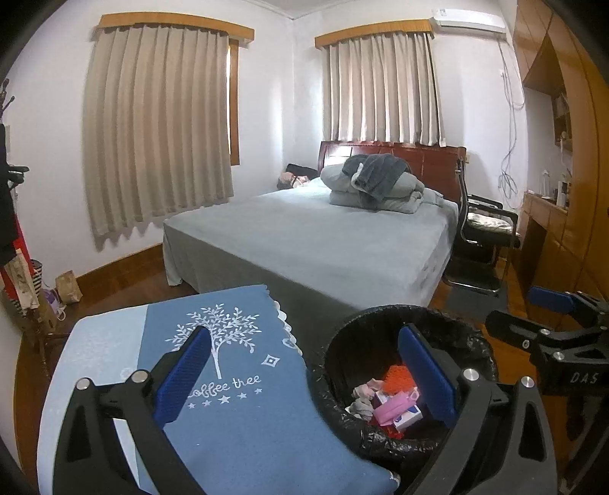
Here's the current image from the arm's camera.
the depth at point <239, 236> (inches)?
43 in
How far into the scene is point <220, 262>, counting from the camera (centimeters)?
109 cm
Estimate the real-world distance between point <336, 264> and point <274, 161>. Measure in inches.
100 in
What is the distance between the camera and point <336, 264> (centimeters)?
80 cm
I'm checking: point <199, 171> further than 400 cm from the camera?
no
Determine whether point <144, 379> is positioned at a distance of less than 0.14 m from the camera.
yes
